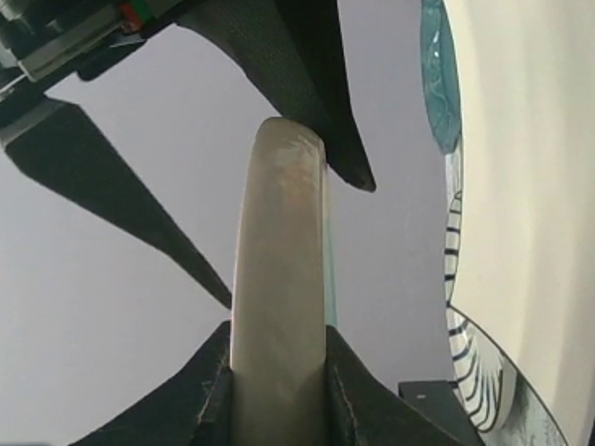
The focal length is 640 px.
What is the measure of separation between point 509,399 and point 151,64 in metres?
0.529

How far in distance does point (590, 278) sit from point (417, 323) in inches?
19.99

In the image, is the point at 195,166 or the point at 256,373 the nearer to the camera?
the point at 256,373

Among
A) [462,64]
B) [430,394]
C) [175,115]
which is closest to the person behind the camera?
[462,64]

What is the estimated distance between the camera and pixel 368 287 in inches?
29.33

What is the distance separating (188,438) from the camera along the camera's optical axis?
7.7cm

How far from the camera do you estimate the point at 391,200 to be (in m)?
0.734

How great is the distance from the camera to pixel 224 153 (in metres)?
0.747

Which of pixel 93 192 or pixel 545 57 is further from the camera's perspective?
pixel 545 57

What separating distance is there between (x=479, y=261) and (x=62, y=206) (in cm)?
52.4

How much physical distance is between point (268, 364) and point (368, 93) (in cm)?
64.5

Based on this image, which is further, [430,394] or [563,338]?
[430,394]

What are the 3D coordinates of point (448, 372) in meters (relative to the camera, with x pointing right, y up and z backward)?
(0.177, -0.176, -0.744)

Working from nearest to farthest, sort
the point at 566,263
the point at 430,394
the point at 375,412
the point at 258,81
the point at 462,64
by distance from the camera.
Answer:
1. the point at 375,412
2. the point at 258,81
3. the point at 566,263
4. the point at 462,64
5. the point at 430,394

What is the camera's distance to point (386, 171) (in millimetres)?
732

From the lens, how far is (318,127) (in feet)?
0.670

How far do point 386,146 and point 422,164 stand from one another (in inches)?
1.78

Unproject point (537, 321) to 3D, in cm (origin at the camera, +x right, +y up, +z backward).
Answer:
(11.6, -4.8, -30.7)

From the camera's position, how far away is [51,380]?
77.3 centimetres

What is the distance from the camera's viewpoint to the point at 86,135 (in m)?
0.169

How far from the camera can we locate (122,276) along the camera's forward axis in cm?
75.3

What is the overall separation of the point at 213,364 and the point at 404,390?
559mm

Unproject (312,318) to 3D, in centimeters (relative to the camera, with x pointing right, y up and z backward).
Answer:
(0.3, -1.8, -11.7)
